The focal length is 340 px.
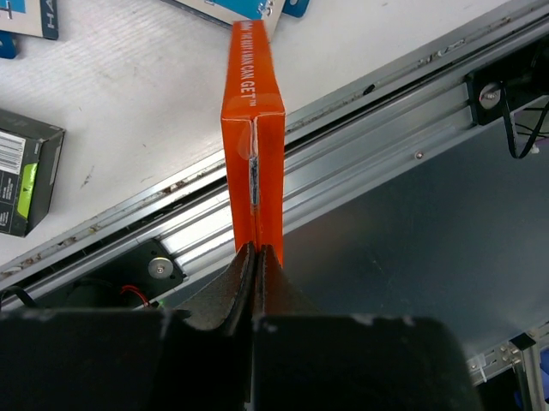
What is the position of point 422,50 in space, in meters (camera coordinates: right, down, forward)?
(0.165, -0.175, 0.369)

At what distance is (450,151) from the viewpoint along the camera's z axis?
0.42m

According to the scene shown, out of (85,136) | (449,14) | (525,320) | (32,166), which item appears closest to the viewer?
(32,166)

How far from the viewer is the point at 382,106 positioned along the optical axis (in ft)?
1.27

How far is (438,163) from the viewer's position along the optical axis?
42.9cm

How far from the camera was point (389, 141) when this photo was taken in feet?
1.32

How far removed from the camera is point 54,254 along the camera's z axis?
1.271 feet

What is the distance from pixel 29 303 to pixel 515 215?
24.52 inches

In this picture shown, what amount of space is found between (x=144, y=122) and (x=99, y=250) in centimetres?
16.3

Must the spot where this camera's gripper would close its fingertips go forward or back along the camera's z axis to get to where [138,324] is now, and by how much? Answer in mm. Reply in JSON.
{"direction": "back", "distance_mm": 117}

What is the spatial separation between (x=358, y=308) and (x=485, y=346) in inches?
11.39

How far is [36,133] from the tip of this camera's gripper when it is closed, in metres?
0.26

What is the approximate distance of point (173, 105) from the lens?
33.9 centimetres

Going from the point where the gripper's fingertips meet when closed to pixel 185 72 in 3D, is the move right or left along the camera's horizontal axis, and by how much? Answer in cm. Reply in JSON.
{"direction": "left", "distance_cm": 8.1}

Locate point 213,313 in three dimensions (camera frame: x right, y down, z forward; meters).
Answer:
(-0.013, 0.022, 0.072)

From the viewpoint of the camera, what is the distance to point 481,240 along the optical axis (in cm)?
49.5

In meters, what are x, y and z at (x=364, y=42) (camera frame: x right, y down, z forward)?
(0.097, -0.177, 0.354)

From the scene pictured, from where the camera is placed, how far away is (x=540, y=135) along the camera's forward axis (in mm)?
442

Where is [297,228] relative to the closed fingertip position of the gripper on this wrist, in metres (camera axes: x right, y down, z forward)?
(0.036, 0.006, 0.274)

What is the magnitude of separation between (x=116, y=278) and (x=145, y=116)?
0.634ft

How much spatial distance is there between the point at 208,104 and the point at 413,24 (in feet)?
0.77

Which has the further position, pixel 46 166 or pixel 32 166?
pixel 46 166

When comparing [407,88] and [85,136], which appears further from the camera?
[407,88]

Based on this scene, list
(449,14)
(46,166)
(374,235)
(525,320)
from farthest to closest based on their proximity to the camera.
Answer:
(525,320), (374,235), (449,14), (46,166)

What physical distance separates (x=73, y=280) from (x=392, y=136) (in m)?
0.41

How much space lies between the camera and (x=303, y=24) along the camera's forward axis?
334 millimetres

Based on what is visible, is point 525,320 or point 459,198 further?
point 525,320
